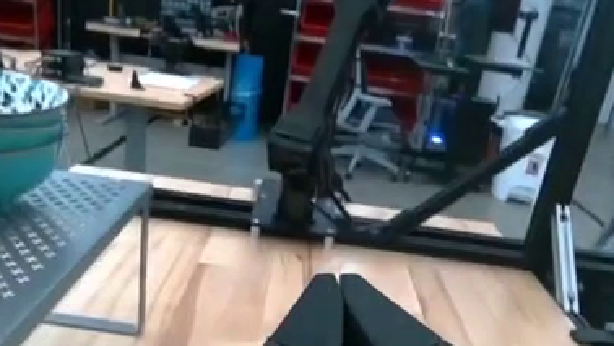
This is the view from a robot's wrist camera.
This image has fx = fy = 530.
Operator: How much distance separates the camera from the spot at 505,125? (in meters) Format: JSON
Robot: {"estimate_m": 4.136}
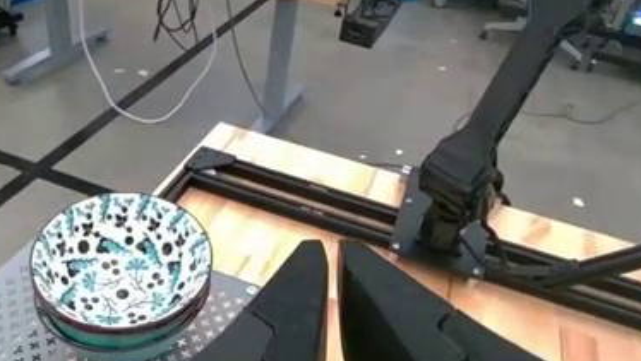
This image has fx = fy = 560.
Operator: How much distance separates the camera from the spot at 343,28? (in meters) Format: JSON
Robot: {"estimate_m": 2.129}
